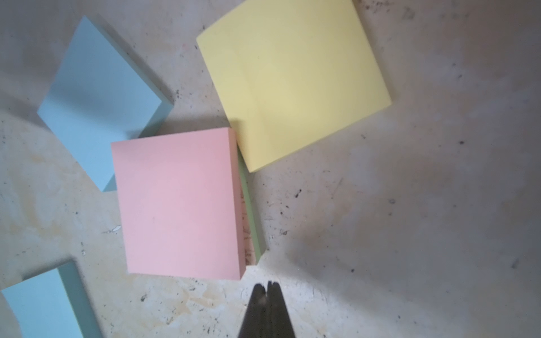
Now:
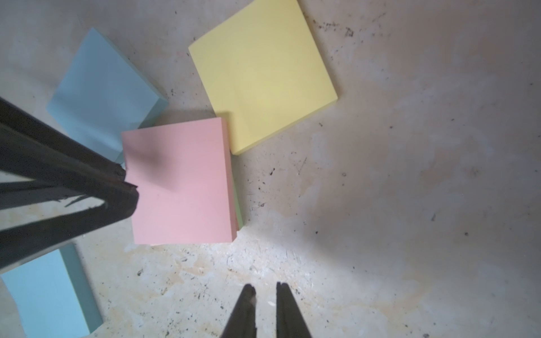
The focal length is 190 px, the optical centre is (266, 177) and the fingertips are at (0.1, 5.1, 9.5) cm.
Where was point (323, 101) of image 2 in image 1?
[372, 108]
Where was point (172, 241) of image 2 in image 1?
[169, 273]
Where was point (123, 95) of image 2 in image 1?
[120, 97]
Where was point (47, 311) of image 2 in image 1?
[48, 331]
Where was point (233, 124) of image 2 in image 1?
[246, 136]
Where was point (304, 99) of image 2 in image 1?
[344, 105]
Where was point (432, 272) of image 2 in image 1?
[509, 334]
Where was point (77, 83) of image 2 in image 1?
[70, 83]
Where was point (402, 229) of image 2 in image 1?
[469, 275]
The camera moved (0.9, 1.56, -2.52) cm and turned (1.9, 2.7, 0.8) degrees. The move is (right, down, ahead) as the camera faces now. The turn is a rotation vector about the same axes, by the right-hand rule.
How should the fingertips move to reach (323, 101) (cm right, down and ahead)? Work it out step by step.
In image 1: (372, 108)
Lens distortion: small
With the camera's turn undone = (372, 108) rotated by (-1.9, -2.7, -0.8) degrees = (359, 115)
Disparity in x = 359 - 323 = 36 px
Pixels from centre = 359 - 266 = 93 px
Depth = (focal length * move right - pixels from centre * move ahead) / disparity = (190 * 0.9 - 93 * (-2.52)) / 36 = (171 - (-234.36)) / 36 = 405.36 / 36 = 11.3 cm
Right of the camera ~ 3.4 cm
Down from the camera ~ -4.2 cm
Offset = (right, down, depth) - fingertips = (3.4, -4.2, 11.3) - (0.1, 5.1, 9.5) = (3.3, -9.3, 1.8) cm
Would the fingertips close on that exact spot? no
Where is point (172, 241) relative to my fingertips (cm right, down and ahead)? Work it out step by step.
In image 1: (169, 273)
Lens distortion: small
With the camera's turn undone = (169, 273) rotated by (-1.9, -2.7, -0.8) degrees = (157, 285)
Disparity in y = 285 - 241 = 44 px
Pixels from centre = 285 - 177 = 108 px
Depth = (focal length * move down - pixels from centre * move ahead) / disparity = (190 * 1.56 - 108 * (-2.52)) / 44 = (296.4 - (-272.16)) / 44 = 568.56 / 44 = 12.9 cm
Right of the camera ~ -6.4 cm
Down from the camera ~ 4.0 cm
Offset = (right, down, depth) - fingertips = (-6.4, 4.0, 12.9) - (0.1, 5.1, 9.5) = (-6.5, -1.1, 3.4) cm
Would the fingertips close on that exact spot? no
